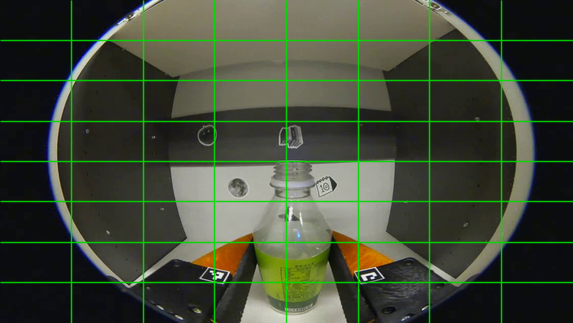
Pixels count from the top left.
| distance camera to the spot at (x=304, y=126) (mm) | 278 |
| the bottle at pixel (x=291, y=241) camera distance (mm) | 101 |
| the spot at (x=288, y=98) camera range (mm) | 274 |
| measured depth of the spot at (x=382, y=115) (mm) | 282 |
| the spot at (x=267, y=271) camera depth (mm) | 106 |
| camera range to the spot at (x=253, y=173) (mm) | 284 |
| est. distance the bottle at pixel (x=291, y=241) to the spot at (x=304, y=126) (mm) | 221 |
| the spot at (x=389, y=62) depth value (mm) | 227 |
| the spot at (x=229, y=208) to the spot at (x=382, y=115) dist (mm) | 365 |
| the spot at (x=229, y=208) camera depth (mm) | 289 |
